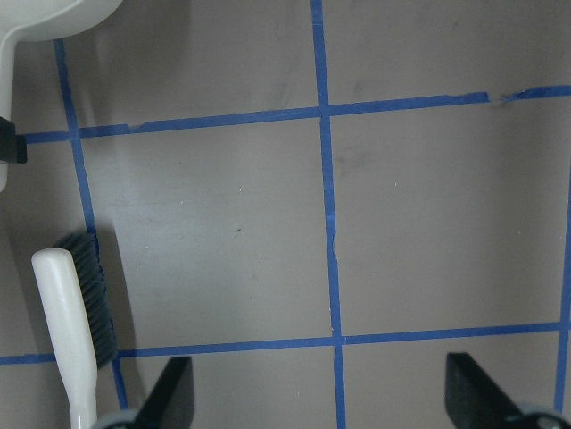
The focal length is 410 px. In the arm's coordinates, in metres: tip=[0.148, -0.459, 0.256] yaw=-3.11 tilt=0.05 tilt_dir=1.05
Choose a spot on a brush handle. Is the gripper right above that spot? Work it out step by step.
Brush handle: at (54, 268)
Spot straight below the gripper: (308, 234)
Gap right in the picture ≈ -0.230 m
Gap up in the picture ≈ -0.017 m
Picture right, in the arm's axes = (cos(yaw), sin(yaw)) = (cos(-3.11), sin(-3.11)) = (-1.000, -0.032)
Picture up, in the arm's axes = (-sin(yaw), cos(yaw)) = (0.032, -1.000)
Move = gap right · picture right + gap up · picture up = -0.230 · (-1.000, -0.032) + (-0.017) · (0.032, -1.000) = (0.229, 0.024) m
New position = tip + move = (0.148, -0.459) + (0.229, 0.024) = (0.377, -0.435) m
Length of the move = √(0.229² + 0.024²) = 0.230 m
Lined up (within 0.02 m)? 0.230 ≥ 0.02, so no
